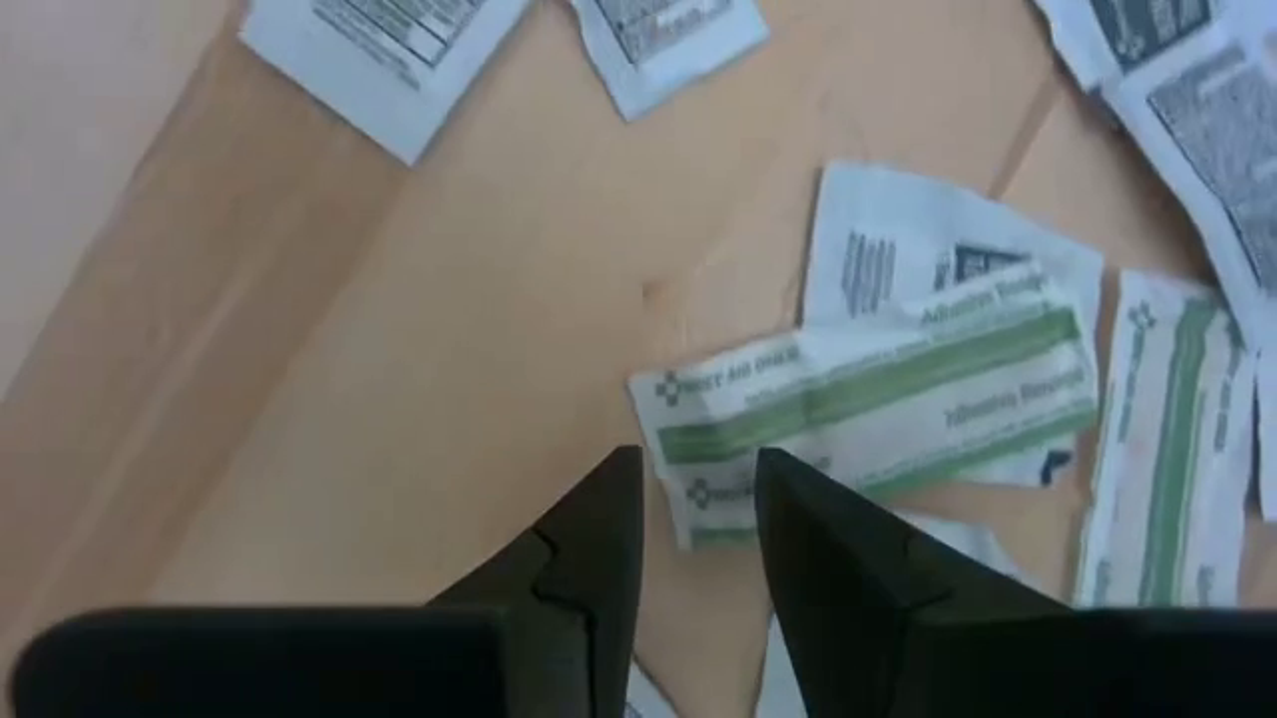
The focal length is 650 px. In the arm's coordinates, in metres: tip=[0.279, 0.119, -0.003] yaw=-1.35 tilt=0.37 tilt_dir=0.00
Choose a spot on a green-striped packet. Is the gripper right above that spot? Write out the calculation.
Green-striped packet: pixel (689, 427)
Going straight down, the gripper lands at: (696, 467)
Error right in the image ≈ -0.001 m
Error up in the image ≈ 0.006 m
Image right, in the arm's axes = (cos(yaw), sin(yaw)) = (cos(-1.35), sin(-1.35)) = (0.219, -0.976)
Image up, in the arm's axes = (-sin(yaw), cos(yaw)) = (0.976, 0.219)
Move = error right · image right + error up · image up = -0.001 · (0.219, -0.976) + 0.006 · (0.976, 0.219) = (0.006, 0.002) m
New position = tip + move = (0.279, 0.119) + (0.006, 0.002) = (0.285, 0.121) m
Distance to move = √(0.006² + 0.002²) = 0.006 m
Lined up (within 0.02 m)? 0.006 < 0.02, so yes
